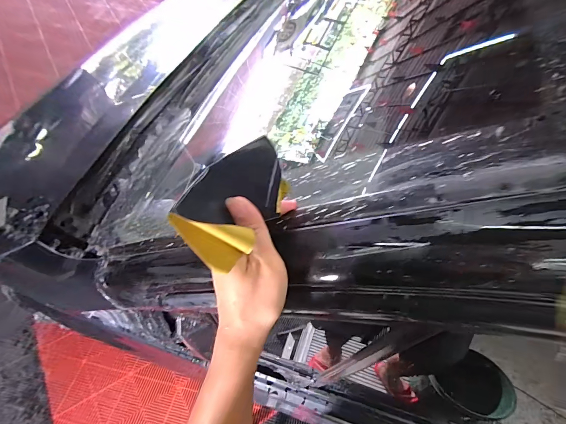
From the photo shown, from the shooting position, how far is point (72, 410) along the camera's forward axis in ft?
5.578

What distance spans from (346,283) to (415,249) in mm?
65

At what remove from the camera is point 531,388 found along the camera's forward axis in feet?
2.298

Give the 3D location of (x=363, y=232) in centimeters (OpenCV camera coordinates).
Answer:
(6.6, 1.7, 24.7)

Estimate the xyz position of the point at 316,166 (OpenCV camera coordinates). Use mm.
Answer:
(38, -49, 339)

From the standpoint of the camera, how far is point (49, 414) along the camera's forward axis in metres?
1.733

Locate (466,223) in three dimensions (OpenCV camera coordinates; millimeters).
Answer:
(127, 8, 206)

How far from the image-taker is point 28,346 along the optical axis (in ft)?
6.218

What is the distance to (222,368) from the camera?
26.6cm

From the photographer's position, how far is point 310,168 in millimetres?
343

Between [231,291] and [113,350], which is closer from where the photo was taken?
[231,291]

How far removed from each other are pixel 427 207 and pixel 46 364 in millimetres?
2285

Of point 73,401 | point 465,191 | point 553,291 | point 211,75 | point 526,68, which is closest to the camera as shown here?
point 553,291

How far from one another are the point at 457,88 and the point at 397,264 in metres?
0.175

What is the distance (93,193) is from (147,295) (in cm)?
51.0

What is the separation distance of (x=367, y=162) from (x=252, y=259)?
14.6 cm

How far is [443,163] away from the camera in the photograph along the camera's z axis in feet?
0.816

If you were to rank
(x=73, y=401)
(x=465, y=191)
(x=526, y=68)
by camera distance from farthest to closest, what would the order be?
1. (x=73, y=401)
2. (x=526, y=68)
3. (x=465, y=191)

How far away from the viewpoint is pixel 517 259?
18.7 centimetres

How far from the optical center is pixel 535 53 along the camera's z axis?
25.4 cm

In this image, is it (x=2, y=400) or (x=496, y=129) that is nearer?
(x=496, y=129)

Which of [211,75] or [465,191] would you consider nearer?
[465,191]

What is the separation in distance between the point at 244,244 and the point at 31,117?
2644 millimetres
